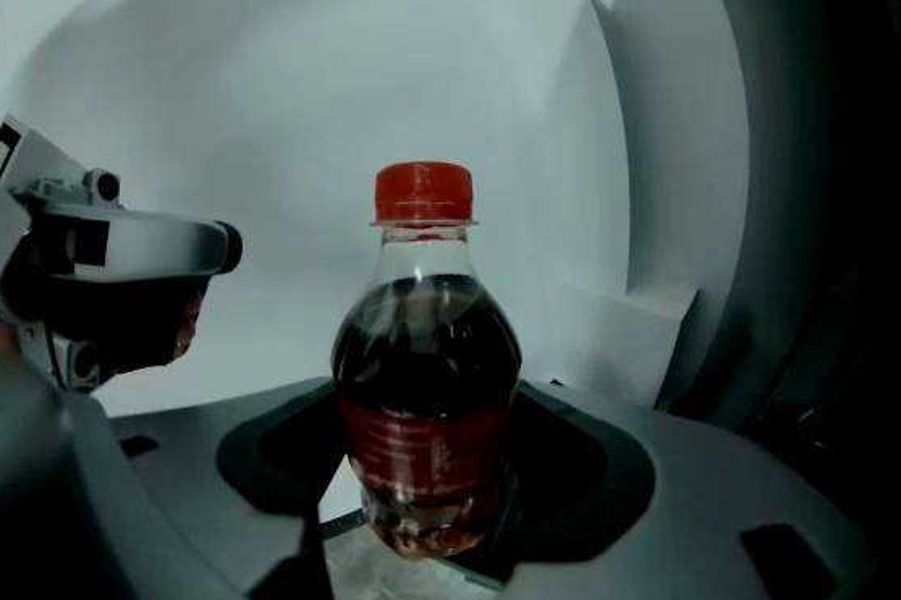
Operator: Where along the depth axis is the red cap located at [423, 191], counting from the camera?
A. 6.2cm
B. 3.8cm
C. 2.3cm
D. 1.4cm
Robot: A
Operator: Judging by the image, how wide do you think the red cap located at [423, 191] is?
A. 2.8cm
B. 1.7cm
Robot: B
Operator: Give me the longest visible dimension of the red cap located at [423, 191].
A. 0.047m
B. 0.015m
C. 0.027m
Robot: C
